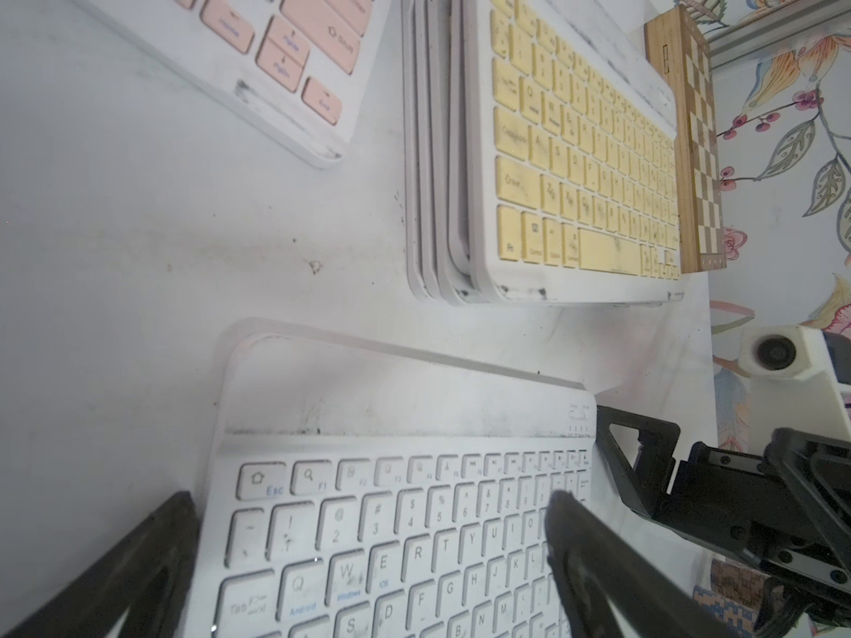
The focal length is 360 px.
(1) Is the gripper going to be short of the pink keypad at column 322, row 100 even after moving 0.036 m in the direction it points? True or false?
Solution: True
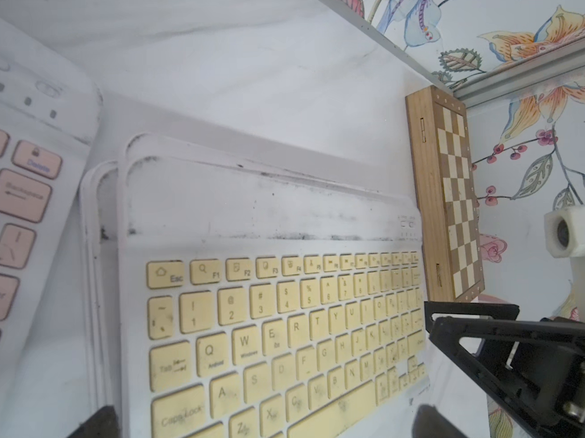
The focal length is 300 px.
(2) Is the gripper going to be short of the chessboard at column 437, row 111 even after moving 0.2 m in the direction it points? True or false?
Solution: True
